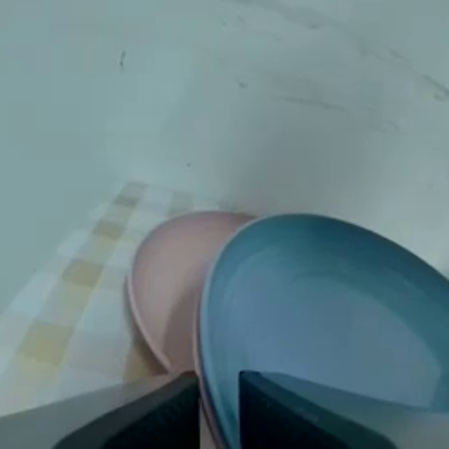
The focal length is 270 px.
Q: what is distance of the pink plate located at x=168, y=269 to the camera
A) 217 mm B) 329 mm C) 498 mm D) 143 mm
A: A)
